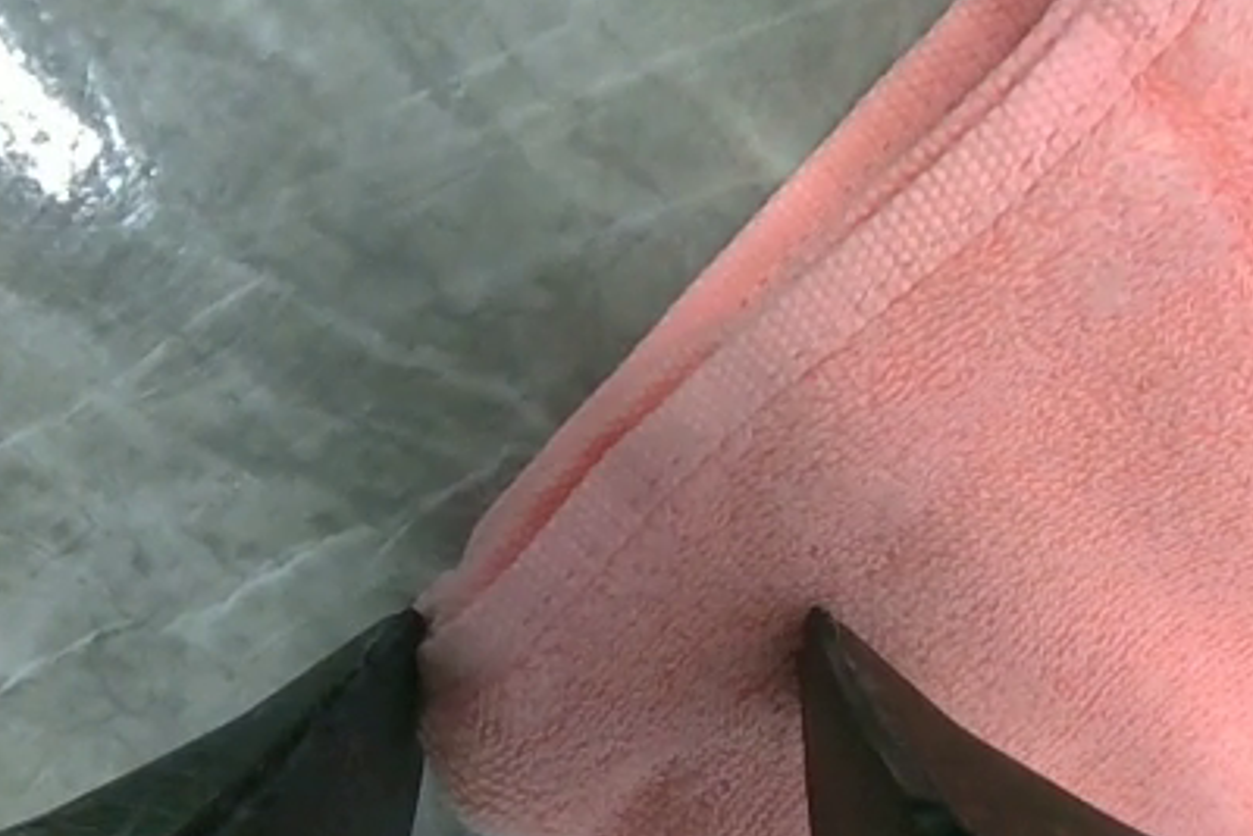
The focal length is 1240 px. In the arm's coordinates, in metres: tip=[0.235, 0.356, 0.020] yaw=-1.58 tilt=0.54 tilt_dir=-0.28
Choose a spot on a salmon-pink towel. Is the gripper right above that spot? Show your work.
Salmon-pink towel: at (1126, 377)
Where the gripper would land: (610, 647)
Offset right in the picture: about 0.061 m
Offset up in the picture: about 0.033 m
Picture right, in the arm's axes = (cos(yaw), sin(yaw)) = (cos(-1.58), sin(-1.58)) = (-0.009, -1.000)
Picture up, in the arm's axes = (-sin(yaw), cos(yaw)) = (1.000, -0.009)
Move = offset right * picture right + offset up * picture up = 0.061 * (-0.009, -1.000) + 0.033 * (1.000, -0.009) = (0.032, -0.061) m
Goal = tip + move = (0.235, 0.356) + (0.032, -0.061) = (0.267, 0.295) m
Length of the move = sqrt(0.032^2 + (-0.061)^2) = 0.069 m
Lined up (within 0.02 m)? 0.069 >= 0.02, so no
